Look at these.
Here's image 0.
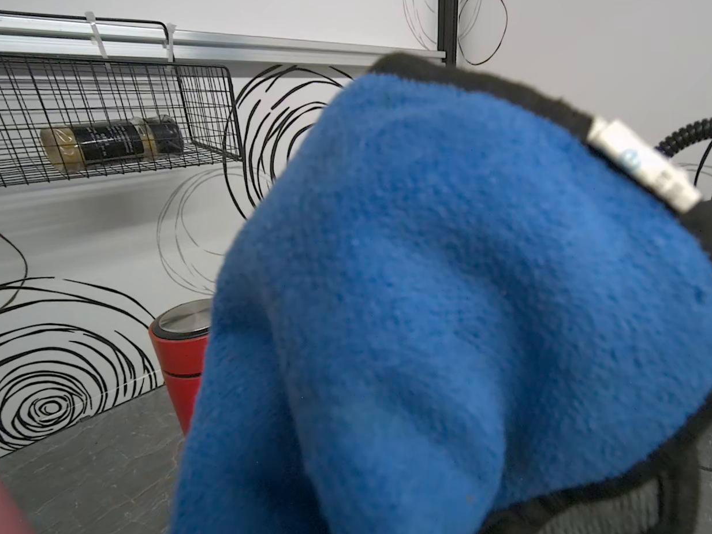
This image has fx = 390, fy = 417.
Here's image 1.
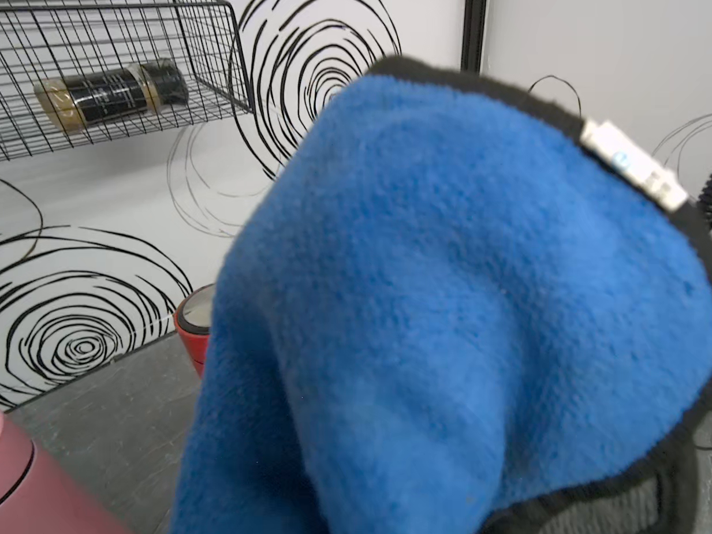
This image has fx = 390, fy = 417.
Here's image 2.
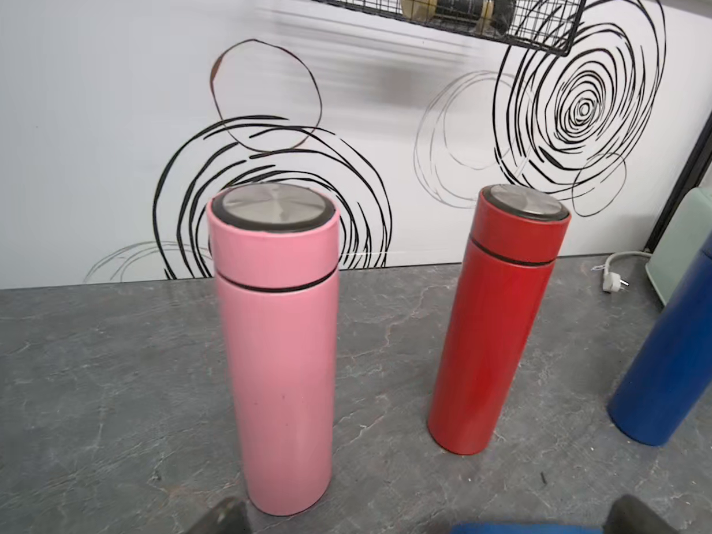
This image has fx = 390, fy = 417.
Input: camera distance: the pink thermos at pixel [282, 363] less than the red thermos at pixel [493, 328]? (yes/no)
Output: Yes.
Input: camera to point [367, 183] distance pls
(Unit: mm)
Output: 579 millimetres.
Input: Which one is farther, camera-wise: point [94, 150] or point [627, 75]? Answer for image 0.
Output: Point [627, 75].
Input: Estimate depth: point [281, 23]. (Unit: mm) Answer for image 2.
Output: 467 millimetres.
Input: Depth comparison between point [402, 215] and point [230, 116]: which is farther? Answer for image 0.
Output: Point [230, 116].
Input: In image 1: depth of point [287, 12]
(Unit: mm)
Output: 584 millimetres.
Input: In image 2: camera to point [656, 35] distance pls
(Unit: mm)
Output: 549 millimetres.
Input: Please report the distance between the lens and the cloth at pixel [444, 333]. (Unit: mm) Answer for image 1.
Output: 60 millimetres.
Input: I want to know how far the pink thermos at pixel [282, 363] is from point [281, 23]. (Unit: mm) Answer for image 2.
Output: 390 millimetres.
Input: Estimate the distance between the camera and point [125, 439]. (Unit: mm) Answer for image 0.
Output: 535 millimetres.
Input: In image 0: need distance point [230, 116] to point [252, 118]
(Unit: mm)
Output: 45 millimetres.
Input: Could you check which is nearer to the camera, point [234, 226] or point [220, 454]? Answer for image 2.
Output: Point [234, 226].
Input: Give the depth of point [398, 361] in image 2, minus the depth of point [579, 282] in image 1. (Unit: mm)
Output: 379 millimetres.
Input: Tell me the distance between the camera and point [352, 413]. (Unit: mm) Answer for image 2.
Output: 375 millimetres.
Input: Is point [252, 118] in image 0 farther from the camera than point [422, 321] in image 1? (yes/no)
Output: Yes.
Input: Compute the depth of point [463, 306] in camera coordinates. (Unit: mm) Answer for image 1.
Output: 61 millimetres.
